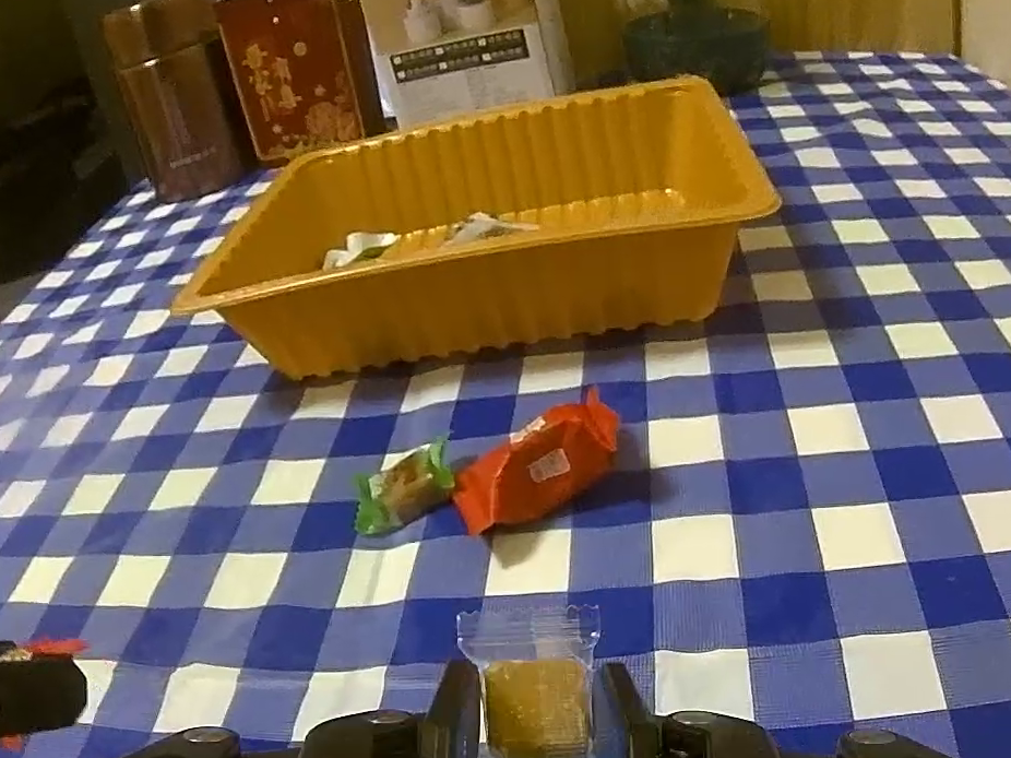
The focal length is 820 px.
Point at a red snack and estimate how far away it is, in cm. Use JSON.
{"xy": [565, 452], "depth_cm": 27.8}
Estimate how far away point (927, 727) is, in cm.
20.0
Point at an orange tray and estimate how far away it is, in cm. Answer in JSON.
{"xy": [637, 186], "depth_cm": 48.7}
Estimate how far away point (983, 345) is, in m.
0.321
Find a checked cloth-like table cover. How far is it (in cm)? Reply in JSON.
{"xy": [1001, 472], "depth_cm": 26.3}
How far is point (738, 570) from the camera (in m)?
0.256
